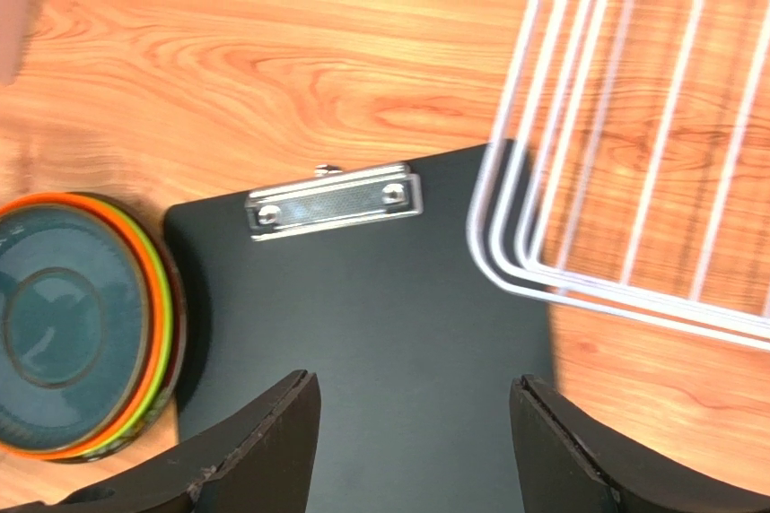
- the lime green plate @ x=167, y=316 lateral displacement from the gripper axis: left by 0.133 m
- approach-axis distance from the gripper tips to the lime green plate @ x=167, y=316: 0.121 m
